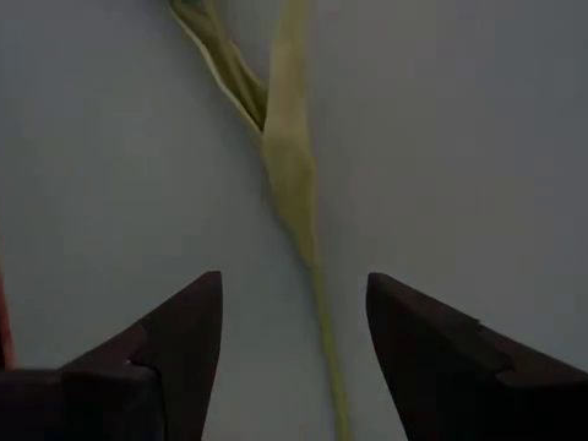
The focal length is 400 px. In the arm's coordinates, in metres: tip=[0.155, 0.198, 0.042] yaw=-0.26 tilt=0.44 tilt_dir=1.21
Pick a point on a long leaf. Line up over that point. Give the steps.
Long leaf: at (289, 172)
Spot straight below the gripper: (281, 282)
Offset right in the picture ≈ 0.004 m
Offset up in the picture ≈ 0.044 m
Picture right, in the arm's axes = (cos(yaw), sin(yaw)) = (cos(-0.26), sin(-0.26)) = (0.966, -0.257)
Picture up, in the arm's axes = (-sin(yaw), cos(yaw)) = (0.257, 0.966)
Move = offset right · picture right + offset up · picture up = 0.004 · (0.966, -0.257) + 0.044 · (0.257, 0.966) = (0.015, 0.041) m
Target = tip + move = (0.155, 0.198) + (0.015, 0.041) = (0.170, 0.239) m
Distance to move = √(0.015² + 0.041²) = 0.044 m
Lined up already (within 0.02 m)? 0.044 ≥ 0.02, so no
